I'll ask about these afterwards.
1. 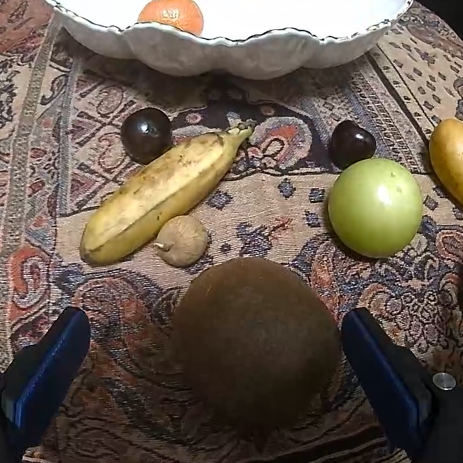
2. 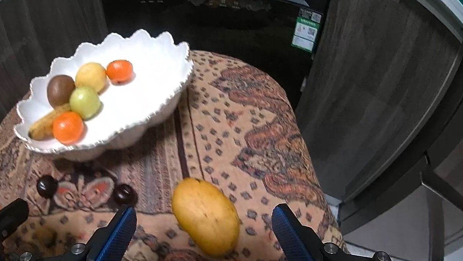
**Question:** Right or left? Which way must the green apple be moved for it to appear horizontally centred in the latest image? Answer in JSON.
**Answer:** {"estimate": "right"}

